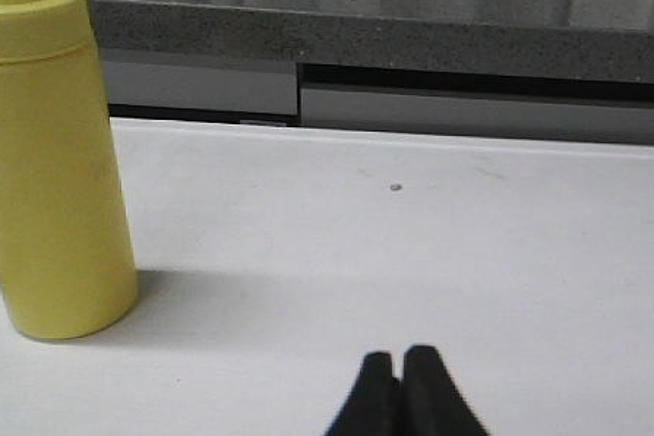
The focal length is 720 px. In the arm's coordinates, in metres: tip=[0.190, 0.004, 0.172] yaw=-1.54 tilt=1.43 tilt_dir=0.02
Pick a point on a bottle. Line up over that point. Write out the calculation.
Bottle: at (15, 41)
Where the gripper would land: below the picture
Gap right in the picture ≈ -0.152 m
Gap up in the picture ≈ 0.194 m
Picture right, in the arm's axes = (cos(yaw), sin(yaw)) = (cos(-1.54), sin(-1.54)) = (0.031, -1.000)
Picture up, in the arm's axes = (-sin(yaw), cos(yaw)) = (1.000, 0.031)
Move = gap right · picture right + gap up · picture up = -0.152 · (0.031, -1.000) + 0.194 · (1.000, 0.031) = (0.189, 0.158) m
Target = tip + move = (0.190, 0.004) + (0.189, 0.158) = (0.379, 0.162) m
Length of the move = √(0.189² + 0.158²) = 0.246 m
Lined up before the move (within 0.02 m)? 0.246 ≥ 0.02, so no
